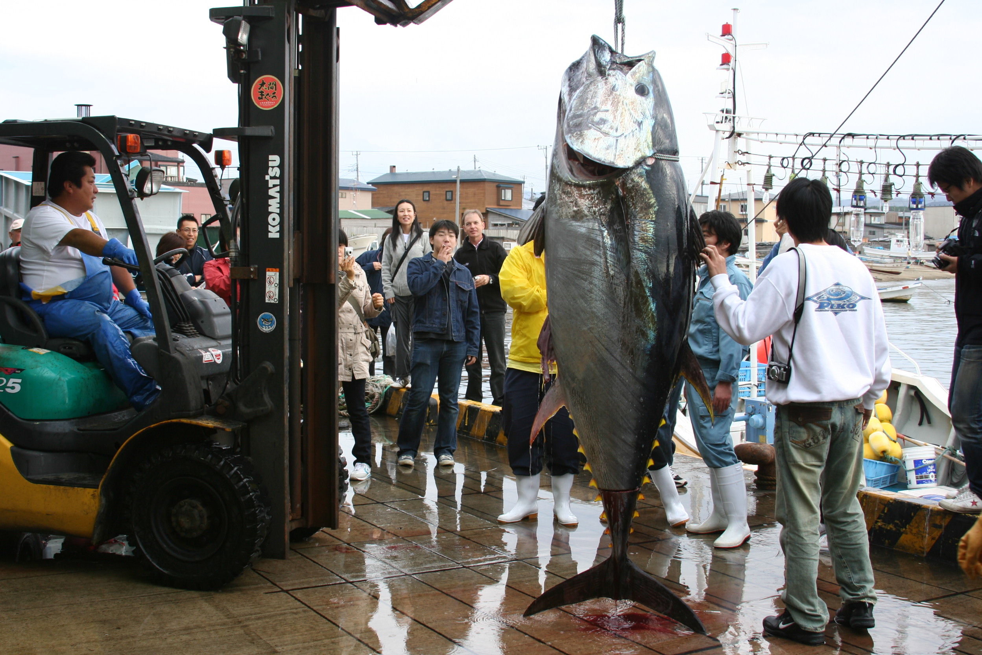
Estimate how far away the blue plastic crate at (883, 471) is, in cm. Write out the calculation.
Edges: (863, 467), (900, 467)
True size ≈ 28.3 cm
Apparent size = 900 - 863 = 37 px
Focal length ≈ 790 px
Depth = focal length * true size / apparent size = 790 * 28.3 / 37 = 604.2 cm
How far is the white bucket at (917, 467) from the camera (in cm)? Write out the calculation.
Edges: (919, 446), (919, 488)
True size ≈ 32.3 cm
Apparent size = 488 - 446 = 42 px
Depth = focal length * true size / apparent size = 790 * 32.3 / 42 = 607.5 cm
